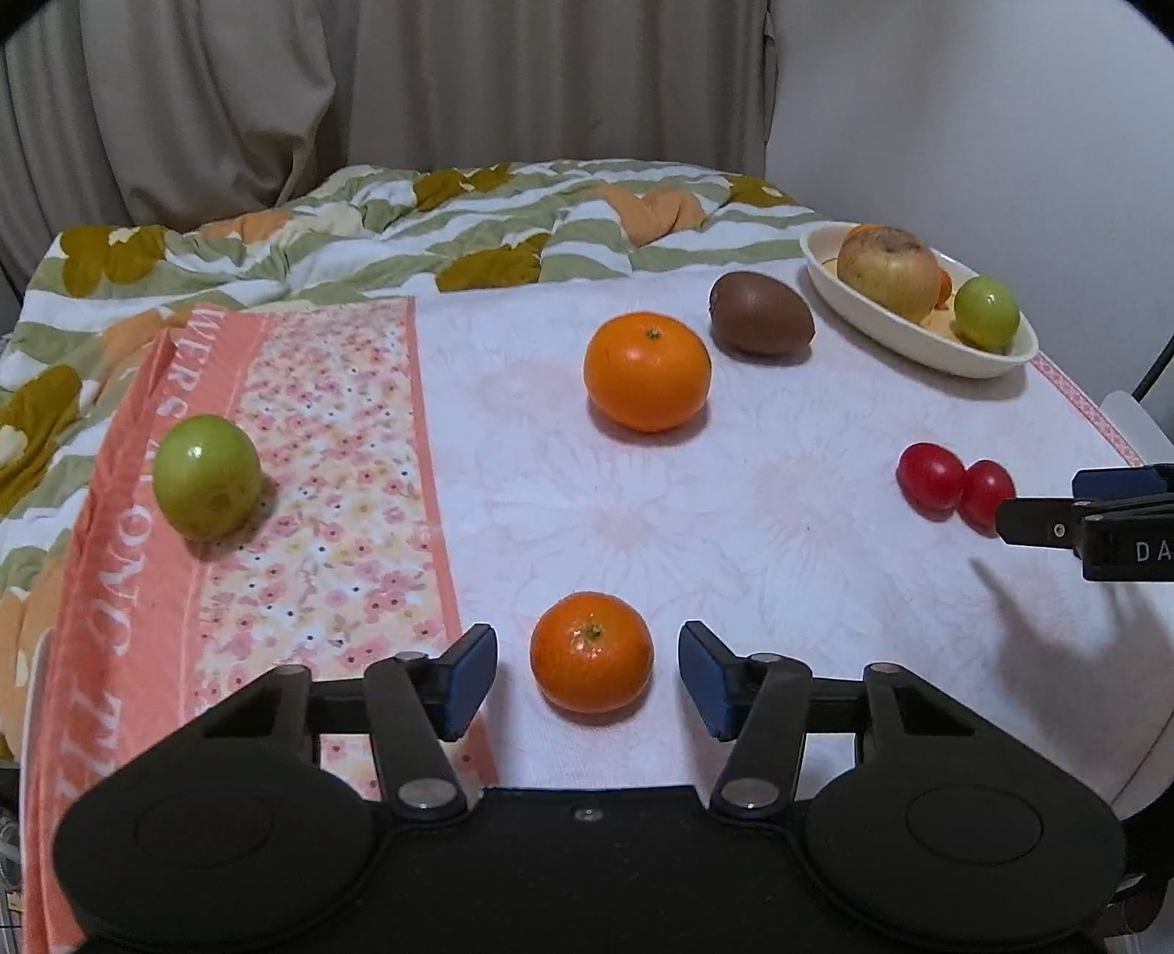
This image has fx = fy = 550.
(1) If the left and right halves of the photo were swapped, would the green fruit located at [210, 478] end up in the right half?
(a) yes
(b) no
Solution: a
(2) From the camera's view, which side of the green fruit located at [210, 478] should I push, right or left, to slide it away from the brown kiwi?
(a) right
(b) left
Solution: a
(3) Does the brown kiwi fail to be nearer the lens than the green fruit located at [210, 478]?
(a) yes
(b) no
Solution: a
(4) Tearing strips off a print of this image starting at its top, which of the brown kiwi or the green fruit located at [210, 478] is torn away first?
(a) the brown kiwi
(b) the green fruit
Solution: a
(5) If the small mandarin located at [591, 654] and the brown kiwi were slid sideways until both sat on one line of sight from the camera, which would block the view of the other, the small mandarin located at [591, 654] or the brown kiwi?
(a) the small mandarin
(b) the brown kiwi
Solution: a
